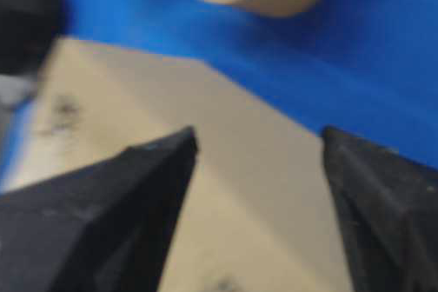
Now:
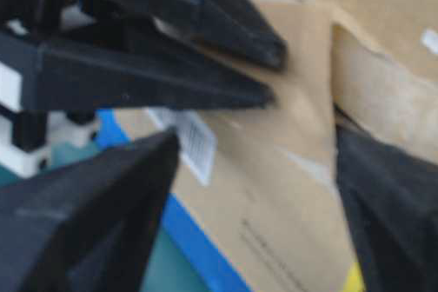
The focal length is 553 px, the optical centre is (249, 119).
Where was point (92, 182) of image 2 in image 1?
on the gripper
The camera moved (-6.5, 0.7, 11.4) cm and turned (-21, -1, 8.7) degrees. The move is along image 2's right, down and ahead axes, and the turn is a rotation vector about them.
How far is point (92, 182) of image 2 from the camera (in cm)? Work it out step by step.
Same point in image 1: it moves with the camera, so can't triangulate
Estimated depth ≈ 9.1 cm
